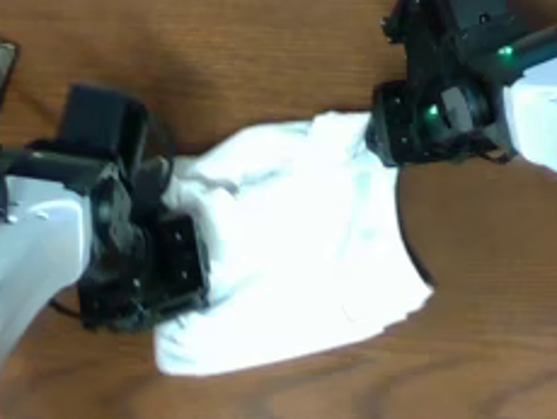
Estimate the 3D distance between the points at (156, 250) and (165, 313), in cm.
5.6
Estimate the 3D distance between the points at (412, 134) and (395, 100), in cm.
3.0
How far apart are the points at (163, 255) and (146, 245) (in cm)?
2.6
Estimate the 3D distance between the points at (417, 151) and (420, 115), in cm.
3.0
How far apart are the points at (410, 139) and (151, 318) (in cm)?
24.5
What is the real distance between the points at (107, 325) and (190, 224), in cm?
9.8
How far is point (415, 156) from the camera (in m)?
0.872
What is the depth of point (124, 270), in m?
0.764
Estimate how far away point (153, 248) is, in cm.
79.5
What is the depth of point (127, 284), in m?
0.775
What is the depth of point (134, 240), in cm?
76.8
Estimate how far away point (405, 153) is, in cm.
86.9
